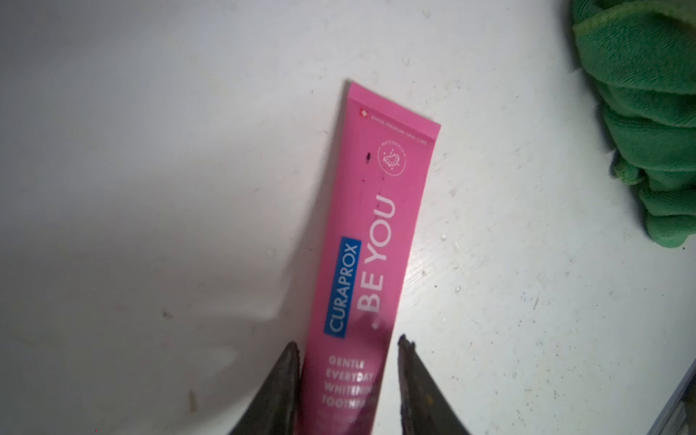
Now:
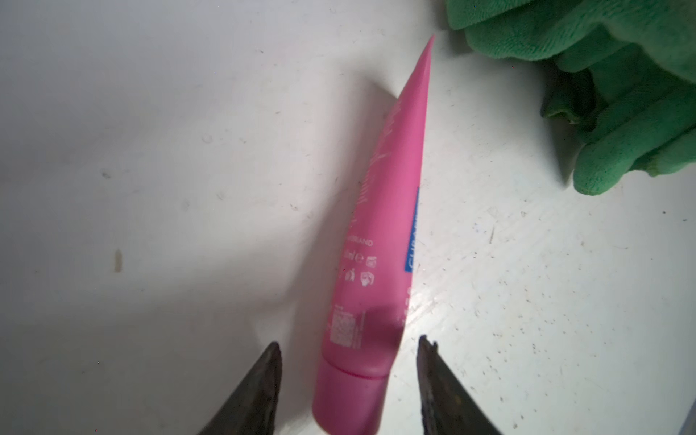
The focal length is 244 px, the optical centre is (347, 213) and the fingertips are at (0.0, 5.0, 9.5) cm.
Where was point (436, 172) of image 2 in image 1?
[494, 247]
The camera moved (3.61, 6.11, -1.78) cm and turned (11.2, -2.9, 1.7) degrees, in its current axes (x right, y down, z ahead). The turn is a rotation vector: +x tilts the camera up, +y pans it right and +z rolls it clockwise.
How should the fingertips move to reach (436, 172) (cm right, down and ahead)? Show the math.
Match in image 1: (494, 247)
Lens distortion: small
Corrected for the turn = (494, 247) rotated by (-11.2, 2.9, -1.7) degrees = (521, 295)
Shift in y = 295 - 172 = 123 px
Pixels from centre = 295 - 213 = 82 px
Depth = (focal length * move down - pixels from centre * move ahead) / shift = (244 * 6.11 - 82 * (-1.78)) / 123 = (1490.84 - (-145.96)) / 123 = 1636.8 / 123 = 13.3 cm
Right of the camera = (x - centre x) * depth / focal length = (436 - 347) * 13.3 / 244 = 4.9 cm
Down from the camera = (y - centre y) * depth / focal length = (172 - 213) * 13.3 / 244 = -2.2 cm
Offset = (right, down, depth) - fingertips = (4.9, -2.2, 13.3) - (0.0, 5.0, 9.5) = (4.9, -7.2, 3.8) cm
Would the fingertips close on that exact spot? no
